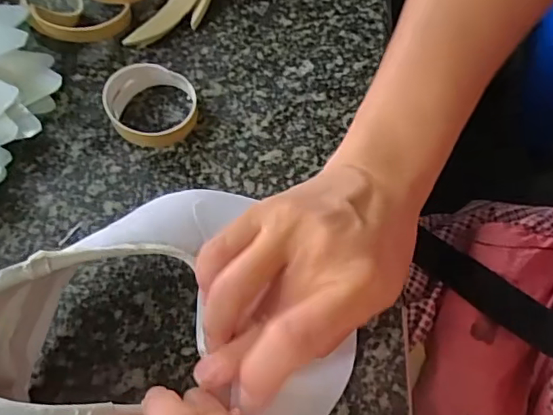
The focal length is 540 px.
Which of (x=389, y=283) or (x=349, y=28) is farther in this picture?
(x=349, y=28)

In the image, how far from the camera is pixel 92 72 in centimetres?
35.7

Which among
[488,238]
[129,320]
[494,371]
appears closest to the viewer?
[129,320]

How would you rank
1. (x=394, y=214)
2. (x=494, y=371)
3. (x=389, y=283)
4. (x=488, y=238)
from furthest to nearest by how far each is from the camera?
(x=488, y=238)
(x=494, y=371)
(x=394, y=214)
(x=389, y=283)

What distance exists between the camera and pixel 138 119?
334mm

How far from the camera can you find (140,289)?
27.5 cm

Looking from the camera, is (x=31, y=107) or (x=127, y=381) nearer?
(x=127, y=381)

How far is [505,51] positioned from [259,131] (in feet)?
0.45

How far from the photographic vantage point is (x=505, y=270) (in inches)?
13.16

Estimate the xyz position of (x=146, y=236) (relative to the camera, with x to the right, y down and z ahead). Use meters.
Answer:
(-0.061, 0.014, 0.248)

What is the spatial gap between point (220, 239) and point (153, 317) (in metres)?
0.07

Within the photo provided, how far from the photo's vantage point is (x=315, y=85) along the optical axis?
0.34m

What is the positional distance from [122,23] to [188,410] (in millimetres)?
285

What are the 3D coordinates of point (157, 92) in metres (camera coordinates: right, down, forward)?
(-0.078, -0.075, 0.346)

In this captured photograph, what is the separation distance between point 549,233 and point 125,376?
0.913ft

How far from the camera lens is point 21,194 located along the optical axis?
30.7cm

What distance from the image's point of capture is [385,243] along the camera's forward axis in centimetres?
22.6

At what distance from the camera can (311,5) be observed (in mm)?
383

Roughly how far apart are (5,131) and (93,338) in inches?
5.54

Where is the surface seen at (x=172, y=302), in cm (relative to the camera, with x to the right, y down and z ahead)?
(-5.3, 4.8, 27.2)

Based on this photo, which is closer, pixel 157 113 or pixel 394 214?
pixel 394 214

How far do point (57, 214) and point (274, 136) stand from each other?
0.441 ft

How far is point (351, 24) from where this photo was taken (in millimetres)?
371
